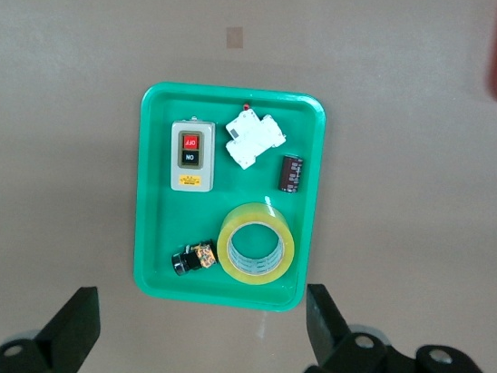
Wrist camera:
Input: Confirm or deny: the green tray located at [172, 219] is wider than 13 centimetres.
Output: yes
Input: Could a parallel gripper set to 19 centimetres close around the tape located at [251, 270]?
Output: yes
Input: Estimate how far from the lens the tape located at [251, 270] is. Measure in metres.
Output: 0.517 metres
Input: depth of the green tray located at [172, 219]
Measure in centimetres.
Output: 55.5 centimetres
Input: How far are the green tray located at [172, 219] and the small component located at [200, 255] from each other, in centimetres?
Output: 7.3 centimetres
